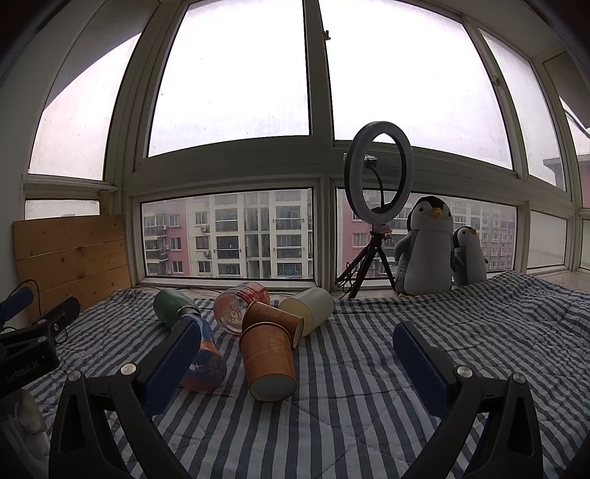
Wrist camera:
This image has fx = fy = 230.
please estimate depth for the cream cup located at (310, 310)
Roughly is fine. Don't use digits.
thirty-eight centimetres

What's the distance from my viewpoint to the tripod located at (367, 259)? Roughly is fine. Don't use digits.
fifty-seven centimetres

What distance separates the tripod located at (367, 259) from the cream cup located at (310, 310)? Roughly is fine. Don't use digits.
twenty-seven centimetres

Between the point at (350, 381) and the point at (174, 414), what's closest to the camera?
the point at (174, 414)

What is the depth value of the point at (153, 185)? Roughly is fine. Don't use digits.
sixty-four centimetres

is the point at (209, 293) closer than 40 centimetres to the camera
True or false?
false

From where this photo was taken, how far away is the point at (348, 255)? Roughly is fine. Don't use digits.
seventy centimetres

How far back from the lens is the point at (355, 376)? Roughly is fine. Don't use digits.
twenty-seven centimetres

